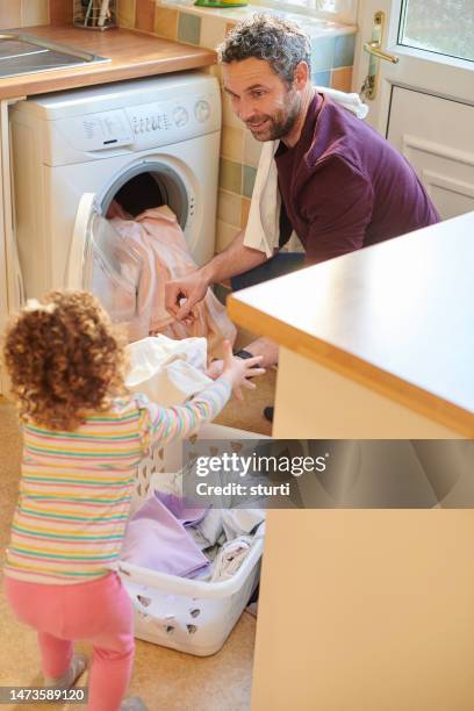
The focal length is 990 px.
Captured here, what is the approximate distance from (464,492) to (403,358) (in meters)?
0.22

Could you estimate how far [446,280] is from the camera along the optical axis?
1.47m

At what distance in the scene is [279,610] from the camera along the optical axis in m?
1.58

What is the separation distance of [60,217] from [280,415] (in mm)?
1518

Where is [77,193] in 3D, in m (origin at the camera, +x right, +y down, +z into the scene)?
(-0.45, -0.46, 2.77)

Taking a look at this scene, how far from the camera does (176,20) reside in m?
3.17

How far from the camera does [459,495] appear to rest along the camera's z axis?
133 centimetres

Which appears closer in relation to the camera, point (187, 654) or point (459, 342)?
point (459, 342)

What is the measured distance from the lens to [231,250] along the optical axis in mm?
2844

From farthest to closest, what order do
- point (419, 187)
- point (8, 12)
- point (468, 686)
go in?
1. point (8, 12)
2. point (419, 187)
3. point (468, 686)

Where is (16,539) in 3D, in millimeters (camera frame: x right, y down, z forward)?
(-369, 309, 1653)

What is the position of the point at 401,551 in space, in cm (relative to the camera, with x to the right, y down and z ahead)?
(23, 28, 140)

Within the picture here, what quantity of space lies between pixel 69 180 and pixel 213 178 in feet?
1.94

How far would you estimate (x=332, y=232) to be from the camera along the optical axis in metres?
2.34

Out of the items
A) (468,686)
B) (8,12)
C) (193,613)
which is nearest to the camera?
(468,686)

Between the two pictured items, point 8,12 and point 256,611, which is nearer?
point 256,611

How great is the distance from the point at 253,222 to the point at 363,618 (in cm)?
150

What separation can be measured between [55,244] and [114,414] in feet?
4.27

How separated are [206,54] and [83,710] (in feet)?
6.48

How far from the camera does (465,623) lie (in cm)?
139

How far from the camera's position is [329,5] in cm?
316

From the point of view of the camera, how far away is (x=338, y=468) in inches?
55.9
